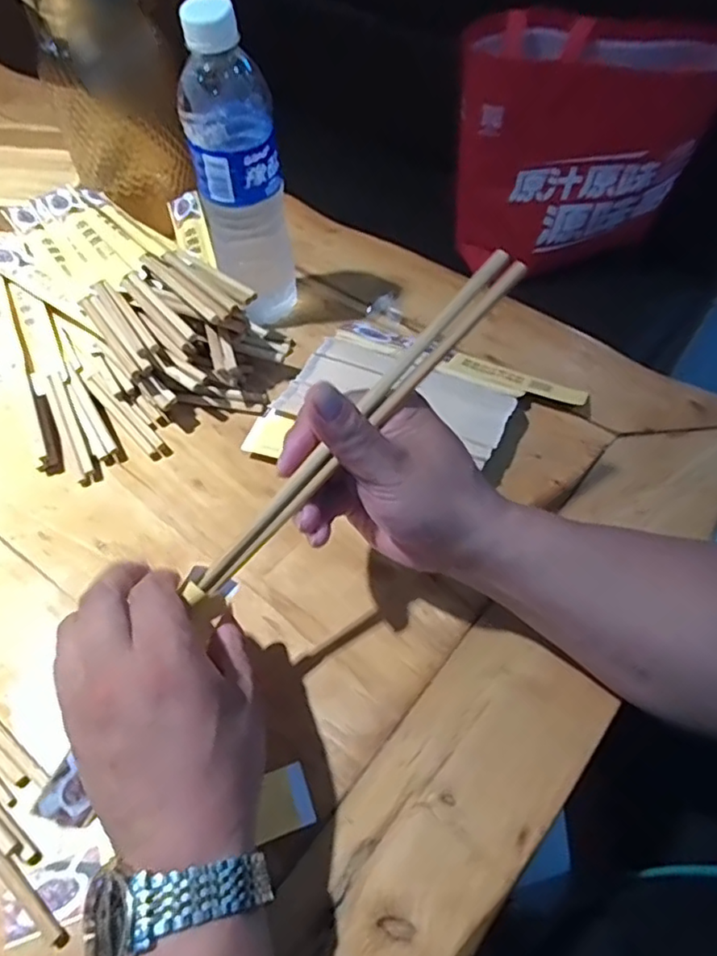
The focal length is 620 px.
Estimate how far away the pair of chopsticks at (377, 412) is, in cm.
30.5
